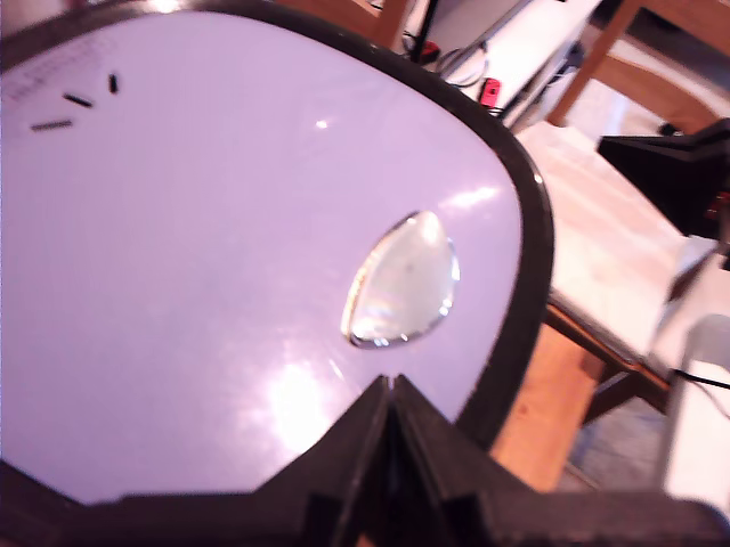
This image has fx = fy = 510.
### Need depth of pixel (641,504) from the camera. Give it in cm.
5 centimetres

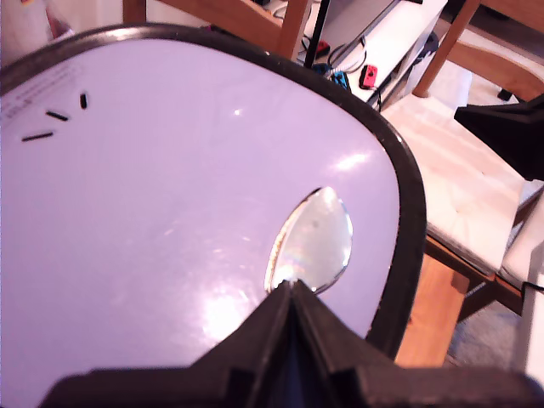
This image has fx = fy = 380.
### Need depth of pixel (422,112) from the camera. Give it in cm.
90 centimetres

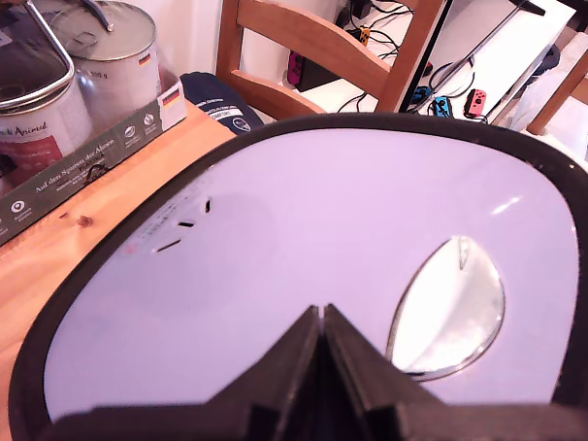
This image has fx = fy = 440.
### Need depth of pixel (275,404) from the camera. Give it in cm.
8 centimetres

